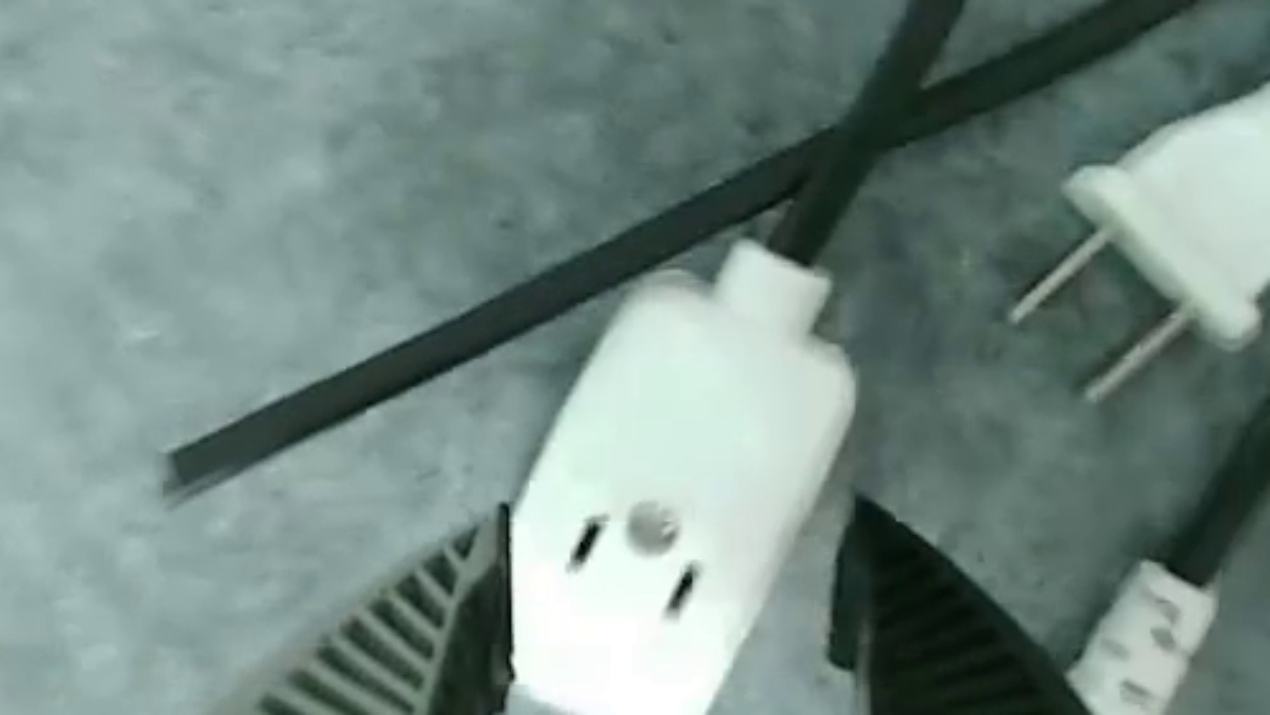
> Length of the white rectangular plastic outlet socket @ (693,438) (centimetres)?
6.4 cm.
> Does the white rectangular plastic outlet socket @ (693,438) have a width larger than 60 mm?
no
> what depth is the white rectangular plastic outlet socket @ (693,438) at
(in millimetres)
The white rectangular plastic outlet socket @ (693,438) sits about 141 mm away.
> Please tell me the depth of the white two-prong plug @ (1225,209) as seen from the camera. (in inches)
Around 5.7 in.
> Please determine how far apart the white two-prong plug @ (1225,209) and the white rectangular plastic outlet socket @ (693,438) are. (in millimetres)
It comes to 73 mm.
